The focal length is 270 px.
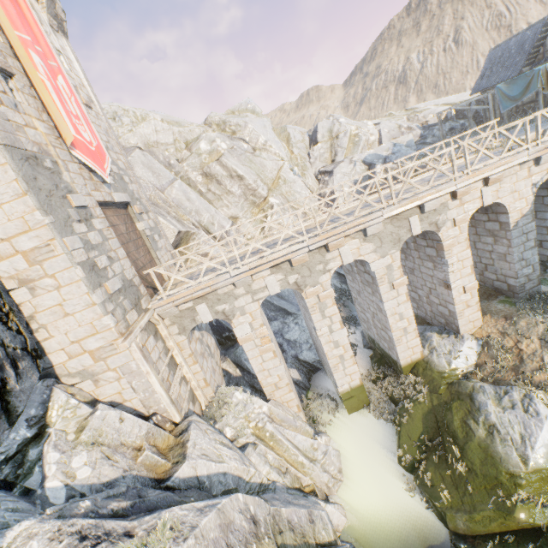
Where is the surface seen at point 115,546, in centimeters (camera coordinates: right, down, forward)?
(-242, 416, 418)

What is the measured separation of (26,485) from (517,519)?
36.9ft

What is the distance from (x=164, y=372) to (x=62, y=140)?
819cm

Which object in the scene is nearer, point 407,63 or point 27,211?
point 27,211

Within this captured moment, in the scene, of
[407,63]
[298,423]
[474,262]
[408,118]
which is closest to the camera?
[298,423]

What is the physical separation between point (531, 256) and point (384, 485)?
11129 mm

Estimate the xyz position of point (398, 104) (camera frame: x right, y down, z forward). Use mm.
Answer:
(34897, -47369, 76750)

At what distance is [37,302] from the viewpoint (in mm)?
7066

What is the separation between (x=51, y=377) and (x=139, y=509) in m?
4.67

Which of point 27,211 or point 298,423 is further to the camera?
point 298,423

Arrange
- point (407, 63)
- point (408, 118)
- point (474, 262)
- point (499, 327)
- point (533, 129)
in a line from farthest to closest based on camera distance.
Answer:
point (407, 63) → point (408, 118) → point (533, 129) → point (474, 262) → point (499, 327)

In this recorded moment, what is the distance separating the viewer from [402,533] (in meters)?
8.30

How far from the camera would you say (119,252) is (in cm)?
949

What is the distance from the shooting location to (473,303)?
39.3 ft

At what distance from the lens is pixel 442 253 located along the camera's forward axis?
11.3m

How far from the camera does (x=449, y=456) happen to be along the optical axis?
8.71 m

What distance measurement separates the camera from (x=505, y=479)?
7.48 m

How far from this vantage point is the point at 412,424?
1048cm

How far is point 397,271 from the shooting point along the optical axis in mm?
11086

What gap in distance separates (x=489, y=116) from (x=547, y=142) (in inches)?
732

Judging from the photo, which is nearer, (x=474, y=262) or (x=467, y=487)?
(x=467, y=487)

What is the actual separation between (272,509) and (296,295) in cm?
870

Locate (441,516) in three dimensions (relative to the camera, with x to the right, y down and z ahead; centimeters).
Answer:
(497, 721, 813)
